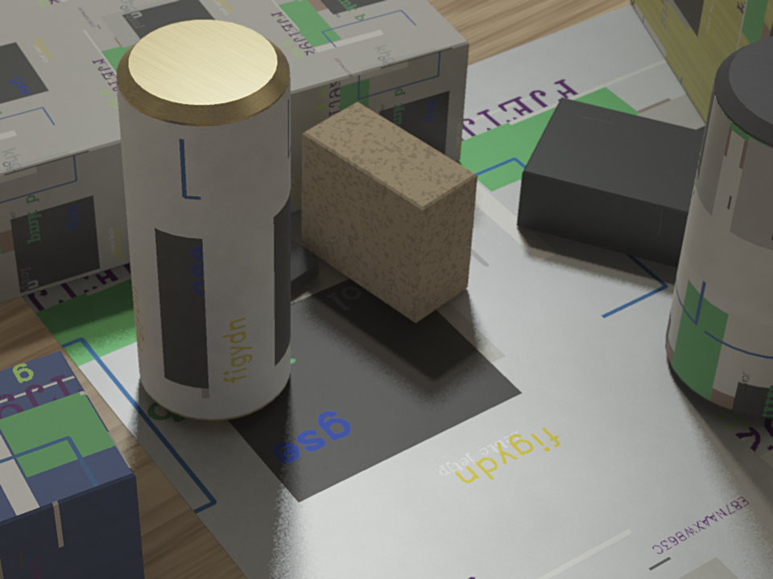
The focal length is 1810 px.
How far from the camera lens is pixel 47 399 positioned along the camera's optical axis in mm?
536

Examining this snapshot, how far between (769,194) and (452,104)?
18.0 cm

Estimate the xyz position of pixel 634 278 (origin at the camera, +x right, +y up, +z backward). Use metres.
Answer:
(0.094, 0.004, -0.686)

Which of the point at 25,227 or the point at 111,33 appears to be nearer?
the point at 25,227

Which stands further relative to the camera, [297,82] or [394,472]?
[297,82]

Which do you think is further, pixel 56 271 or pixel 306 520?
pixel 56 271

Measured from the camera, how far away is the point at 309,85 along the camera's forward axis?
26.47 inches

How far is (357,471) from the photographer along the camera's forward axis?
23.91 inches

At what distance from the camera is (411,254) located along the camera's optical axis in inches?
25.34

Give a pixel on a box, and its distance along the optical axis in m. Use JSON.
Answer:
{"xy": [387, 210], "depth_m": 0.641}

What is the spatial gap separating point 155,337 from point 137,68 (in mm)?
99

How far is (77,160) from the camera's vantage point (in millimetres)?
639

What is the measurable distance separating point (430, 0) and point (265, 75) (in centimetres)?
29.3

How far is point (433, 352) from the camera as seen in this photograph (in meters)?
0.652

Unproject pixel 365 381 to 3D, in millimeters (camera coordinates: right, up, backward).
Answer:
(-8, -33, -640)

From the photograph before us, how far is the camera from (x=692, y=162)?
69.6 cm

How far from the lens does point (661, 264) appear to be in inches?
27.27

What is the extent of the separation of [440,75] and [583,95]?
9.7 cm
